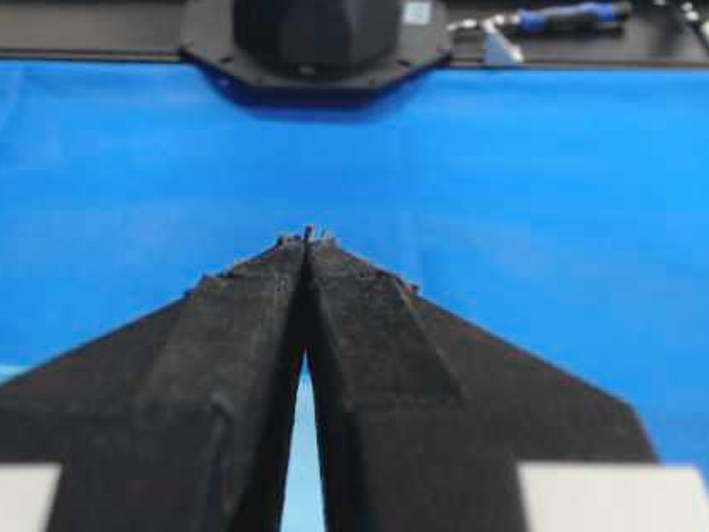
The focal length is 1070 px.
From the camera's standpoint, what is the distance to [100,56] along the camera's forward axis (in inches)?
32.51

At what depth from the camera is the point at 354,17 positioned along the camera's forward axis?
77.0 cm

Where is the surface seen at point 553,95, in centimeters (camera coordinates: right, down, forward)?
(15.1, -13.0, 82.0)

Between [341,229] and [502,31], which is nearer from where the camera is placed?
[341,229]

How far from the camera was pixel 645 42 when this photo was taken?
0.89 metres

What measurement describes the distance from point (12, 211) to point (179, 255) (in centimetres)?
11.9

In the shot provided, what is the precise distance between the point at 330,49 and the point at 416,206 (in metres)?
0.16

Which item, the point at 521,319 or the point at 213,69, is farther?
the point at 213,69

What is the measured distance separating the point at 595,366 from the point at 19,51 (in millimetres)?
770

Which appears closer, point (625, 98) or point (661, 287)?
point (661, 287)

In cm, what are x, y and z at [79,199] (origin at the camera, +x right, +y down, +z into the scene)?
(-17.6, -4.3, 67.9)

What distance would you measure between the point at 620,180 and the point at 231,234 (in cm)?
26.3

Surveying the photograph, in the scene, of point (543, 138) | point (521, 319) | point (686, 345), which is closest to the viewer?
point (686, 345)

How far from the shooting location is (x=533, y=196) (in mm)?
702

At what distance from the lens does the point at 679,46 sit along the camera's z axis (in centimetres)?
88.9

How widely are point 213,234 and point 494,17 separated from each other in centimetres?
36.8

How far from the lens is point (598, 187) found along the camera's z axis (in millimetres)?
713

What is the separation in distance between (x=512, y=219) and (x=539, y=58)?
0.23m

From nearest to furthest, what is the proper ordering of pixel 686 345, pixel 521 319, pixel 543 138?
pixel 686 345, pixel 521 319, pixel 543 138

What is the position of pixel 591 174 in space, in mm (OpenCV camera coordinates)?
(159, -62, 728)

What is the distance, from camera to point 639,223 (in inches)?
26.82

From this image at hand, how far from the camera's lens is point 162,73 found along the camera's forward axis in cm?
82.7

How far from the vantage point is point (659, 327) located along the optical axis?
0.12 metres
